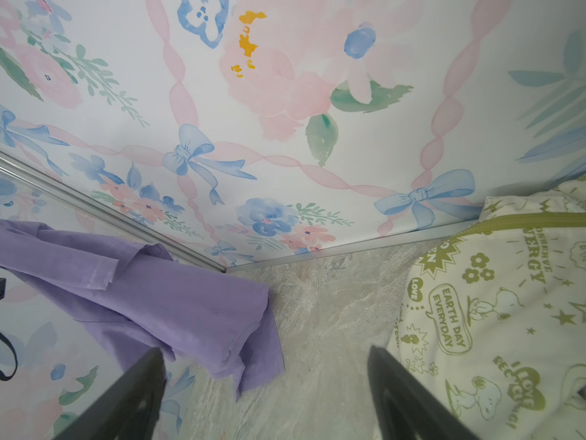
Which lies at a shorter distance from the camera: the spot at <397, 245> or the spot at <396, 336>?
the spot at <396, 336>
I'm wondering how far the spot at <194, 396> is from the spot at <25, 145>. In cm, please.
roughly 70.9 centimeters
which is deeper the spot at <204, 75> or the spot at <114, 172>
the spot at <114, 172>
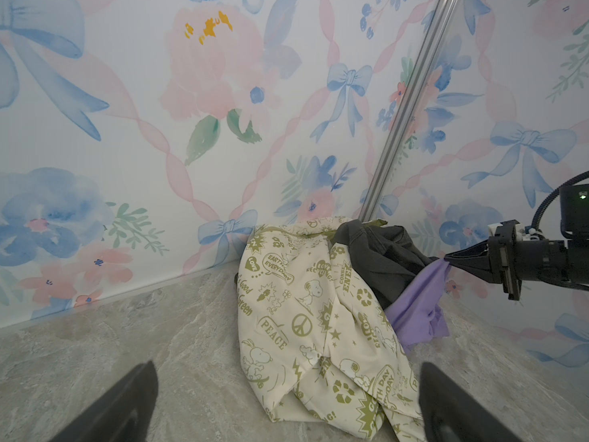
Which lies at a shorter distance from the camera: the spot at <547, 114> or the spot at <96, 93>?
the spot at <96, 93>
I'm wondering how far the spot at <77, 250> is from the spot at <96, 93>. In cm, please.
roughly 22.3 centimeters
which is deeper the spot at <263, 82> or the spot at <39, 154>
the spot at <263, 82>
